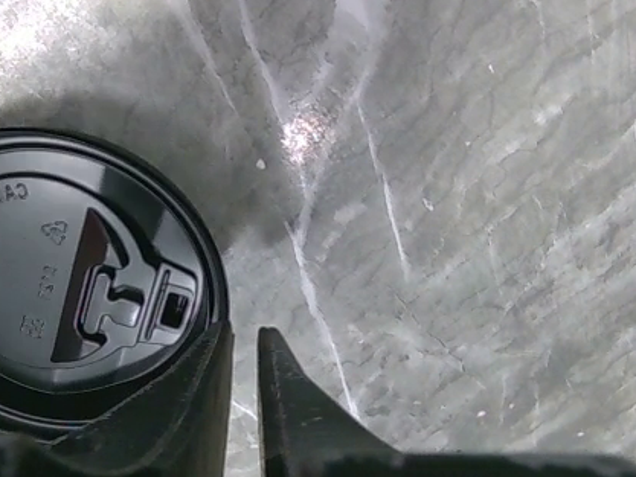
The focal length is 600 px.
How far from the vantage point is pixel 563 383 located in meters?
0.218

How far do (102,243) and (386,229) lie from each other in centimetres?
8.0

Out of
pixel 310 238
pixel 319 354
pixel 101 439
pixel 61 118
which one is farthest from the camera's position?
pixel 319 354

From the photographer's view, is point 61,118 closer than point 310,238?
Yes

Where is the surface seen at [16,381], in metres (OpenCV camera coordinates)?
(-0.088, 0.042, 0.164)

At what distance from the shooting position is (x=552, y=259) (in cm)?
19.3

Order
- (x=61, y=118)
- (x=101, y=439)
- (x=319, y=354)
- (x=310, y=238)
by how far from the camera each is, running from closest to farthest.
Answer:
(x=101, y=439) < (x=61, y=118) < (x=310, y=238) < (x=319, y=354)

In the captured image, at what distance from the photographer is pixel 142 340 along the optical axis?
163 millimetres

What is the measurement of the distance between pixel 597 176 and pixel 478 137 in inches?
1.57

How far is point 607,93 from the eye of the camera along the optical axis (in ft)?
0.557

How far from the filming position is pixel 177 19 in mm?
143

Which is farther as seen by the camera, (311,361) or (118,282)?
(311,361)

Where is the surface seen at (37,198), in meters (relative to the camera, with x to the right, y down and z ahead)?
(-0.071, -0.010, 0.146)

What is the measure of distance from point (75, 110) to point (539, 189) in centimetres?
13.1

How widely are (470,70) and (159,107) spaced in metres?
0.081

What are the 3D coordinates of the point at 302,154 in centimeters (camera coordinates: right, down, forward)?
(-0.4, -2.3, 16.3)

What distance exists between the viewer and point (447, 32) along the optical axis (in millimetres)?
155

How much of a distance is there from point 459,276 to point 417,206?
3.0 cm

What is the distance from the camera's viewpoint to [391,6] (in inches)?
5.90

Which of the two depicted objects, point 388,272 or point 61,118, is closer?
point 61,118

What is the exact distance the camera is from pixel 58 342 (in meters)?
0.161

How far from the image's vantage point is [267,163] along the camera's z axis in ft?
0.535

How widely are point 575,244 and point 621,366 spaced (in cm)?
5.9
